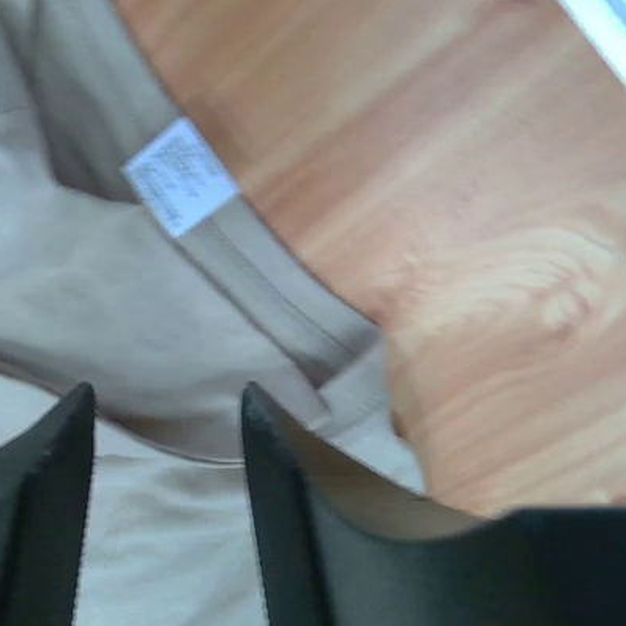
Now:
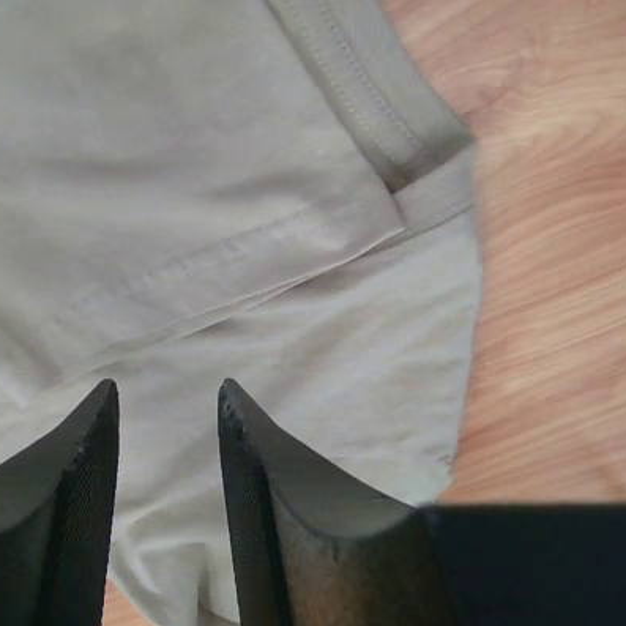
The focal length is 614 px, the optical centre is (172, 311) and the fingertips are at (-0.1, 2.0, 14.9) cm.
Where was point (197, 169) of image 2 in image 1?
[139, 380]
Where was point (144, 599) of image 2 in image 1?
out of view
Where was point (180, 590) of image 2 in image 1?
out of view
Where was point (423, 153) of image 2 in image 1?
[339, 350]
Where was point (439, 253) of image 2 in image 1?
[363, 446]
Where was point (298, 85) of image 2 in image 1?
[215, 304]
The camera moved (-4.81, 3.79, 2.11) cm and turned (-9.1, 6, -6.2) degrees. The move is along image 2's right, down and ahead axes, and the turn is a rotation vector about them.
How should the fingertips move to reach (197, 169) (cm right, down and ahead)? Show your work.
Same point in image 1: (139, 380)
Lens distortion: small
With the camera's turn undone = (139, 380) rotated by (9.1, -6, 6.2) degrees = (72, 275)
Parallax in x = 72 − 197 = -125 px
Pixels from centre = 72 − 172 = -100 px
Depth = (focal length × move right − pixels from centre × move ahead) / parallax = (614 × (-4.81) − (-100) × 2.11) / (-125) = (-2953.34 − (-211)) / (-125) = -2742.34 / (-125) = 21.9 cm
Right of the camera = (x − centre x) × depth / focal length = (197 − 172) × 21.9 / 614 = 0.9 cm
Down from the camera = (y − centre y) × depth / focal length = (169 − 311) × 21.9 / 614 = -5.1 cm
Offset = (right, down, depth) − fingertips = (0.9, -5.1, 21.9) − (-0.1, 2.0, 14.9) = (1.0, -7.1, 7.0) cm
Would the fingertips close on that exact spot? no
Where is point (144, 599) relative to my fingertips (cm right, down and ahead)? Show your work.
Same point in image 1: out of view, so can't triangulate
Depth by eye ≈ 32.4 cm
Right of the camera ≈ -1.5 cm
Down from the camera ≈ 15.4 cm
Offset = (right, down, depth) − fingertips = (-1.5, 15.4, 32.4) − (-0.1, 2.0, 14.9) = (-1.4, 13.4, 17.5) cm
Would the fingertips close on that exact spot? no
